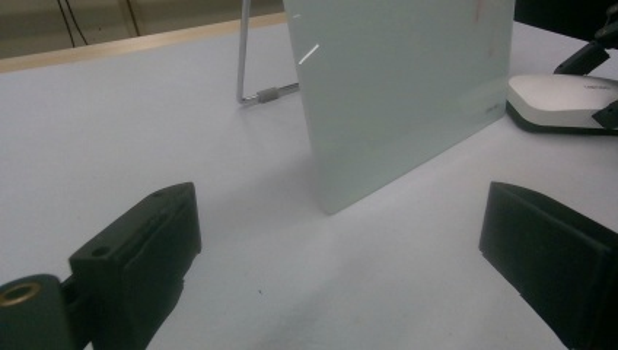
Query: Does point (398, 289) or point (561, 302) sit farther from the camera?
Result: point (398, 289)
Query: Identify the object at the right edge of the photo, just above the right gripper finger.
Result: It is a rounded white device with a dark base and black parts attached to it.
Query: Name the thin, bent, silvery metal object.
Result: It is a wire stand or support.
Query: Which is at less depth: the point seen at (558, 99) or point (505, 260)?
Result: point (505, 260)
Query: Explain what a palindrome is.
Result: A palindrome is a word or phrase that reads the same forwards and backwards, such as "level".
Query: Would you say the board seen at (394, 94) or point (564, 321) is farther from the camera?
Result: board seen at (394, 94)
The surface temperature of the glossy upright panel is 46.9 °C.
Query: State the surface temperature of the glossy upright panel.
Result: 46.9 °C
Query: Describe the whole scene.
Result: A robot gripper's two dark fingers reach over a pale work surface. Ahead of them a glossy, pale panel stands upright with a metal wire support behind it, and a white device with a dark base sits to the right. A light wooden strip runs along the far edge of the surface at the upper left.
